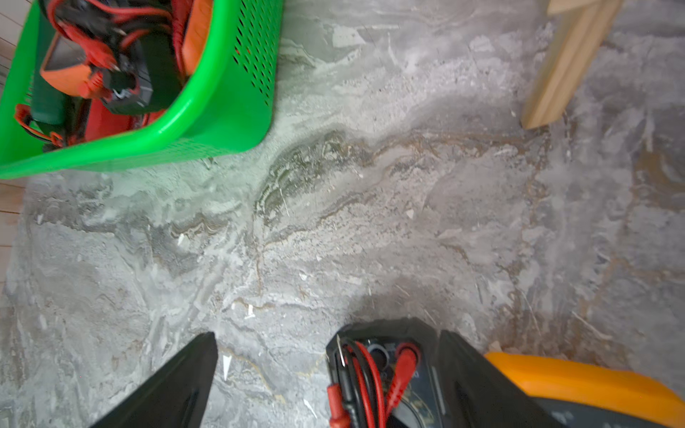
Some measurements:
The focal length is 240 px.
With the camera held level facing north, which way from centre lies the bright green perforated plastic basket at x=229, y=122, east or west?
west
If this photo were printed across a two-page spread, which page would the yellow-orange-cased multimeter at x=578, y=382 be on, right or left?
right
